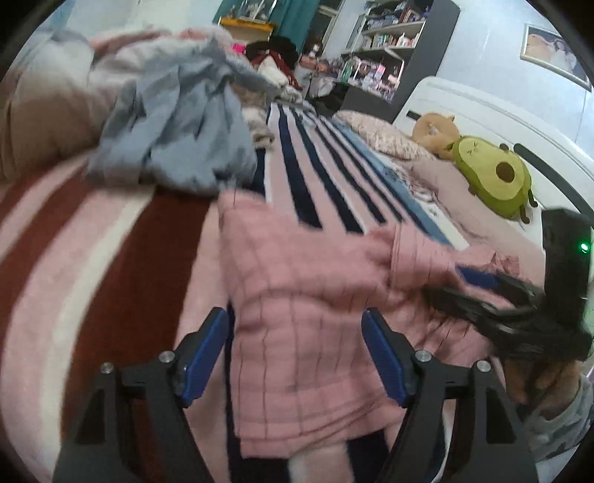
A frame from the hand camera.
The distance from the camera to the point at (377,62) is 1.48 m.
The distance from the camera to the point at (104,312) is 0.11 m.
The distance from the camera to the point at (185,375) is 0.07 m.
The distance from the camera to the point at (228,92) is 0.32 m.
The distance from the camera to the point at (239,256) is 0.14 m.
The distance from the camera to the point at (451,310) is 0.13 m.
